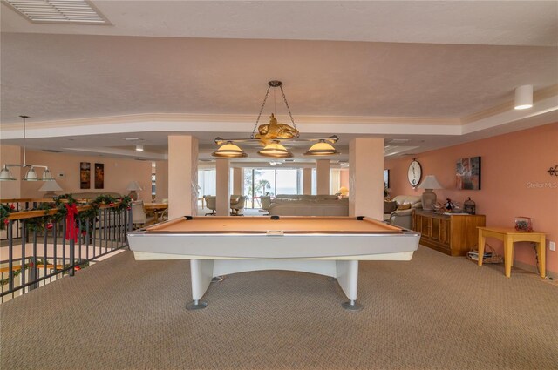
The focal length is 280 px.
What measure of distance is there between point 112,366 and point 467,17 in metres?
3.13

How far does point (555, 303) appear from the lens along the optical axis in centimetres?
302

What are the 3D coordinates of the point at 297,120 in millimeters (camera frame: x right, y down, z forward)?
(332, -1144, 4988)

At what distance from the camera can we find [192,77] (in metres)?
3.20

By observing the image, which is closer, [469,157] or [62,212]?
[62,212]

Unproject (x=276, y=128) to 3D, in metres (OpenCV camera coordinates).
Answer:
(-0.02, -0.62, 3.06)

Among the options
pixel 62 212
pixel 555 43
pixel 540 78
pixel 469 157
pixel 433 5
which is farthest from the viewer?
pixel 469 157

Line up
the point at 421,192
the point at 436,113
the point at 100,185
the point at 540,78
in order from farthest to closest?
the point at 100,185, the point at 421,192, the point at 436,113, the point at 540,78

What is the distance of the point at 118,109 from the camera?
450cm

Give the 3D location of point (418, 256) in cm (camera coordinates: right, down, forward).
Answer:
(246, 126, 496)

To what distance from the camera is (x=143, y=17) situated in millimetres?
1607

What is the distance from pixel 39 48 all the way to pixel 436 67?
3.75 metres

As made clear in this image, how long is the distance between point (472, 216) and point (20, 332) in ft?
20.6

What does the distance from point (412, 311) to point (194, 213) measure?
4108 mm

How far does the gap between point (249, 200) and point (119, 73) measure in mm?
13979

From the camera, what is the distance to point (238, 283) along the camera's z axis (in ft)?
11.6

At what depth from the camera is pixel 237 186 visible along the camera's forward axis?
1455cm

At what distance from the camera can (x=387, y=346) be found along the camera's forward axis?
2.18 metres

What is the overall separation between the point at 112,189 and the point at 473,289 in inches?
428

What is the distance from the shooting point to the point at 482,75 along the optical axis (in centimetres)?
306

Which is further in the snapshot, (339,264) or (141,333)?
(339,264)

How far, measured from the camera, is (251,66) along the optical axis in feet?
9.52

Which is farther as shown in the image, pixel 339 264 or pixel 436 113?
pixel 436 113
